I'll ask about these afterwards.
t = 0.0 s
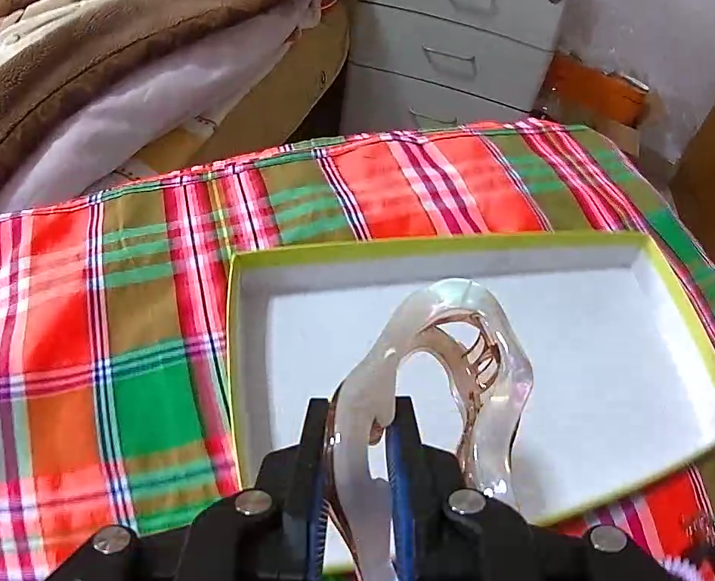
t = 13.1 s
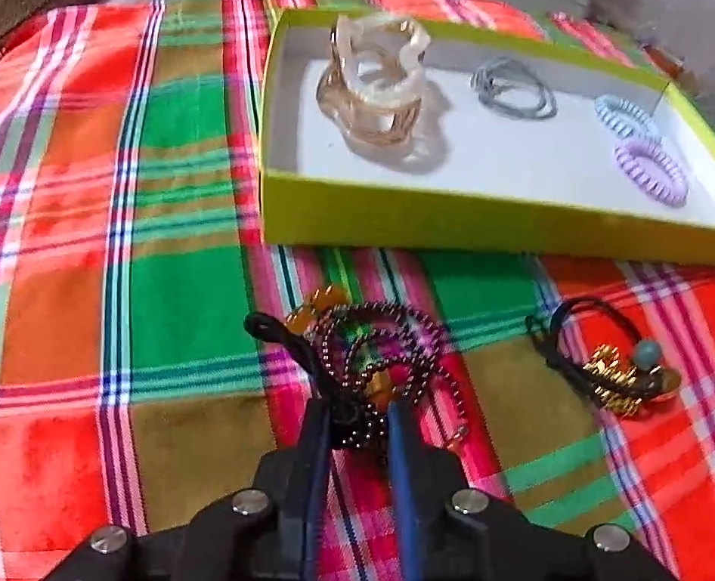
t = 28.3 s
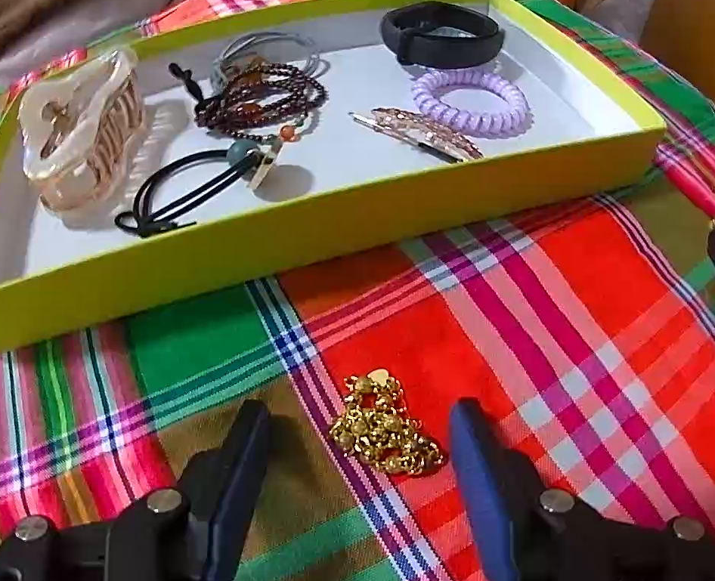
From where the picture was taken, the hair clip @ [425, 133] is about 0.183 m away.
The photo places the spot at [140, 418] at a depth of 0.123 m.
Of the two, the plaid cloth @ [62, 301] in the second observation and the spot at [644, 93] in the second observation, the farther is the spot at [644, 93] in the second observation.
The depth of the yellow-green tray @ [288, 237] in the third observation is 0.135 m.
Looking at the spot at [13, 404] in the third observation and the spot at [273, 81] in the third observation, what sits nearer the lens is the spot at [13, 404] in the third observation.
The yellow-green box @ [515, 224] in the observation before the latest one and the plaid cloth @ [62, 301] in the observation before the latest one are 0.168 m apart.
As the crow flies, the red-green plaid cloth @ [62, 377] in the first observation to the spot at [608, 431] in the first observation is 0.296 m.
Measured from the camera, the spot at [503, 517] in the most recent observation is 0.075 m away.
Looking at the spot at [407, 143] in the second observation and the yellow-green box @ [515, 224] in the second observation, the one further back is the spot at [407, 143] in the second observation.
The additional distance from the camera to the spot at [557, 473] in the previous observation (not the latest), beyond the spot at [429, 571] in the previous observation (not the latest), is 0.072 m.
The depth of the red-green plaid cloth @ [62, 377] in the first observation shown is 0.204 m.
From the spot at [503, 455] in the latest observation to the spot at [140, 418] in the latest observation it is 0.100 m.
